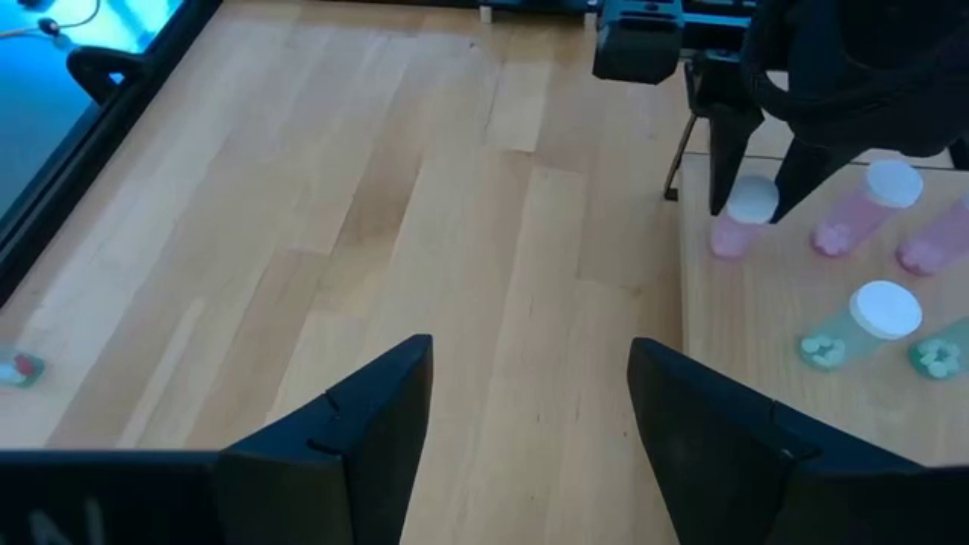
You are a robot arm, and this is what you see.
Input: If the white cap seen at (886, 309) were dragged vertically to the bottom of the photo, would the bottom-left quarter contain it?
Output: No
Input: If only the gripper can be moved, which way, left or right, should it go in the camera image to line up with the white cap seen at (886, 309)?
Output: Right
